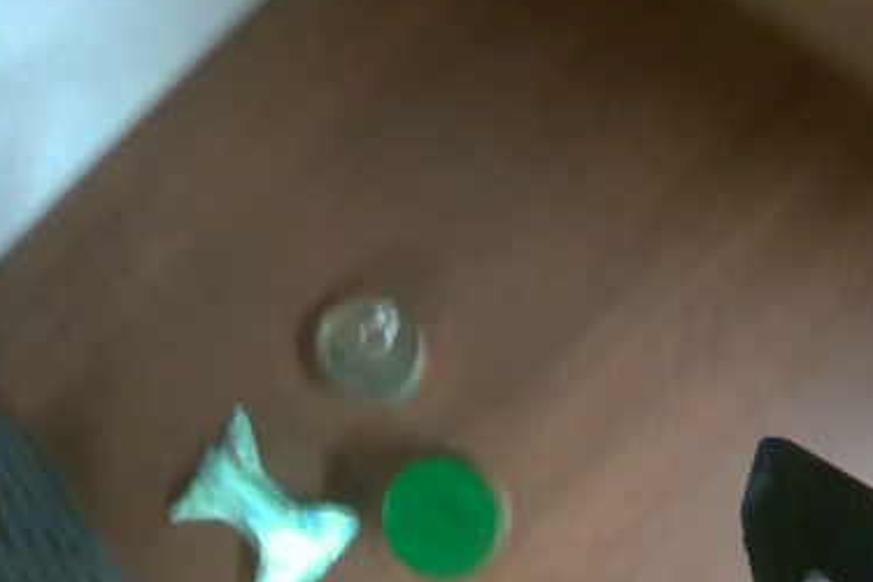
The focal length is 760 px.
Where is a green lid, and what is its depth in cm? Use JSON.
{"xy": [441, 508], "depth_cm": 43.7}
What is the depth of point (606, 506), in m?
0.487
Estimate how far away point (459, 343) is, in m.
0.550
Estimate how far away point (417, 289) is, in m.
0.572
